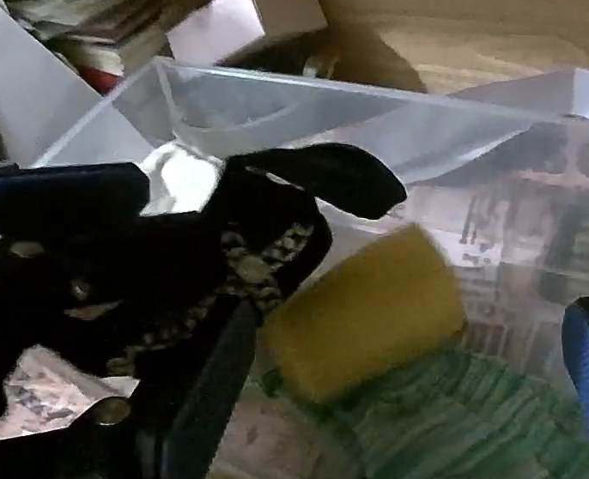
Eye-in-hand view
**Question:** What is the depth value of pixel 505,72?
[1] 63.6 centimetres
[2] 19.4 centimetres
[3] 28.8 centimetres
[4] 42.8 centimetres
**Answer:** 3

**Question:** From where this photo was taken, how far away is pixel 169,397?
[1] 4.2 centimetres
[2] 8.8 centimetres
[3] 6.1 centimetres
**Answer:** 2

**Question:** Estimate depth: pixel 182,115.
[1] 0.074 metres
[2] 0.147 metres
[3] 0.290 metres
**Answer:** 3

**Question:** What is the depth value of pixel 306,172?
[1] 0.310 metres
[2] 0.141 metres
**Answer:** 2

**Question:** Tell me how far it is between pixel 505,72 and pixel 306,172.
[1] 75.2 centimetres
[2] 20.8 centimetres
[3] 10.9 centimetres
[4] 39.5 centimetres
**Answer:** 2

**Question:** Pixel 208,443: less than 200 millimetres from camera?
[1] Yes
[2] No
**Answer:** 1

